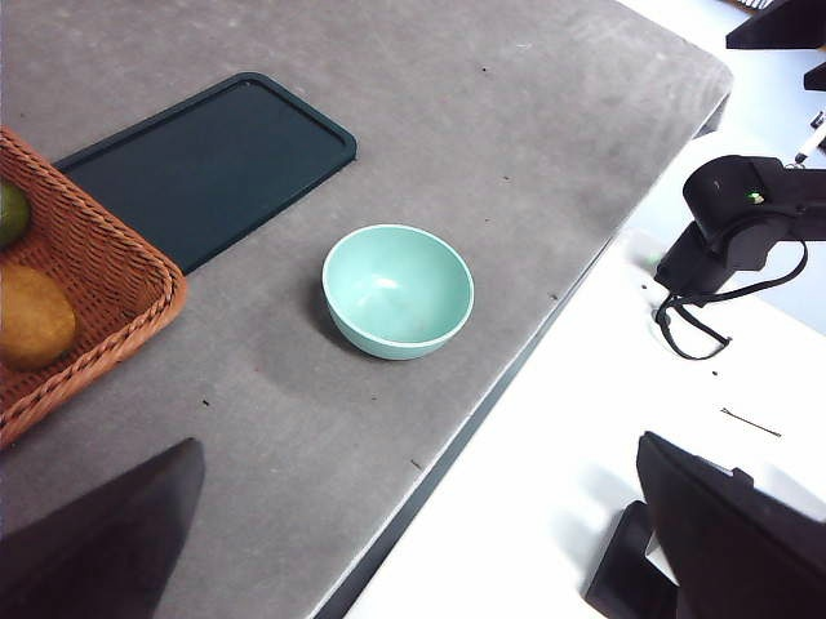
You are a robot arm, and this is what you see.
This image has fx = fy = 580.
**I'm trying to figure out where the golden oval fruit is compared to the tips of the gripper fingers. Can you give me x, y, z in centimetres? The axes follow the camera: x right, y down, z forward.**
-24.9, -2.5, 25.3

